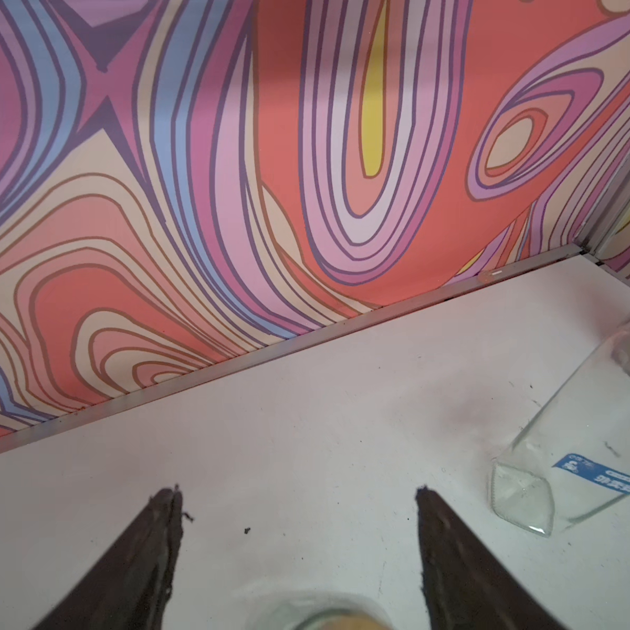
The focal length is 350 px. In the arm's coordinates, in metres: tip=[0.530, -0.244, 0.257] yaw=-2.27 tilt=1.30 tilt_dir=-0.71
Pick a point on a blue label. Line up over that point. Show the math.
Blue label: pixel (605, 479)
Spot straight below the gripper: below the image
Error right in the image ≈ 0.203 m
Error up in the image ≈ 0.061 m
Image right, in the arm's axes = (cos(yaw), sin(yaw)) = (cos(-2.27), sin(-2.27)) = (-0.644, -0.765)
Image up, in the arm's axes = (-sin(yaw), cos(yaw)) = (0.765, -0.644)
Move = error right × image right + error up × image up = 0.203 × (-0.644, -0.765) + 0.061 × (0.765, -0.644) = (-0.084, -0.195) m
New position = tip + move = (0.530, -0.244) + (-0.084, -0.195) = (0.446, -0.439) m
Distance to move = √((-0.084)² + (-0.195)²) = 0.212 m
Lined up before the move (within 0.02 m)? 0.212 ≥ 0.02, so no
